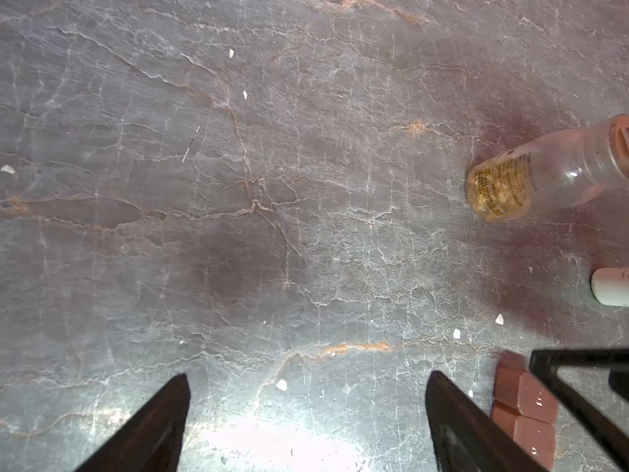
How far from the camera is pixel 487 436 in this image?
2.70 inches

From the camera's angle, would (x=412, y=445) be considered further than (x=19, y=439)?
Yes

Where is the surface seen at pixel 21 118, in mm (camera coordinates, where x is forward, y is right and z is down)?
(146, -161, -60)

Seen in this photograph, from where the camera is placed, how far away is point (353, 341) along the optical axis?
19.5 cm

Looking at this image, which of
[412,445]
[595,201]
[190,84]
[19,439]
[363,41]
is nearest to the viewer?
[19,439]

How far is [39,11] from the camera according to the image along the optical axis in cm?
15.5

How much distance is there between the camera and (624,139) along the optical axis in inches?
6.53

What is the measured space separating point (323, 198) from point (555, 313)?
0.25m

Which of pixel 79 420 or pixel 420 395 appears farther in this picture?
pixel 420 395

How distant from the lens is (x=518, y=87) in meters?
0.29

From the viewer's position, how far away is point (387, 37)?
23.9 cm

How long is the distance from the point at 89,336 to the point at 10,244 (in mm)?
59

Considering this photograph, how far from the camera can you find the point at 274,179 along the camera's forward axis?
19.0 cm

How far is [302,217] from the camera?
0.19 meters

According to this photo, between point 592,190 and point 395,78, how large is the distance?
15.8cm

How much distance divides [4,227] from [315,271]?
0.563 ft

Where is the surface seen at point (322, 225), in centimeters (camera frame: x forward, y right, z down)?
(19.8, 0.6, -0.7)

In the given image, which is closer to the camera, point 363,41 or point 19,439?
point 19,439

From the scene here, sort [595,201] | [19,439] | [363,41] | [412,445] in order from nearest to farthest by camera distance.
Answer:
[19,439] → [412,445] → [363,41] → [595,201]

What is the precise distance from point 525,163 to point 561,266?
14.1 centimetres

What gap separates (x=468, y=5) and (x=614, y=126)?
195 mm

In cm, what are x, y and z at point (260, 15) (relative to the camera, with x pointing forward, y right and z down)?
(20.2, -4.0, -15.3)

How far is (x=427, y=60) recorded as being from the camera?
9.93 inches
